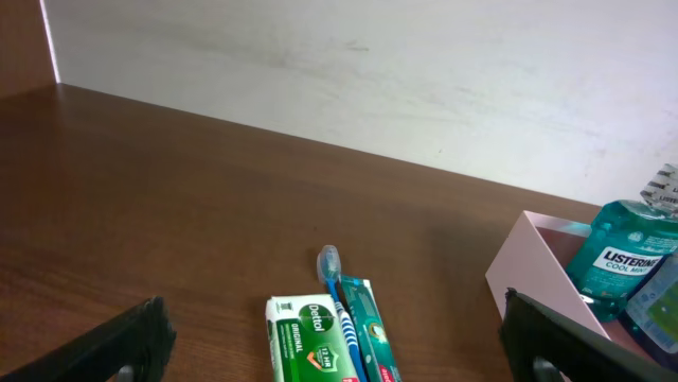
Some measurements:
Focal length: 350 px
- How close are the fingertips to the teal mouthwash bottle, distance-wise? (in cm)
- 33.1 centimetres
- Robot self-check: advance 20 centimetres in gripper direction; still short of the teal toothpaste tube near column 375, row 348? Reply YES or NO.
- NO
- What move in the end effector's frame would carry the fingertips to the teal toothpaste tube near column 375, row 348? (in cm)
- right 2.8 centimetres; down 15.2 centimetres; forward 11.3 centimetres
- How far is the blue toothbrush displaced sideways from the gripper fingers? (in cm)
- left 1.0 centimetres
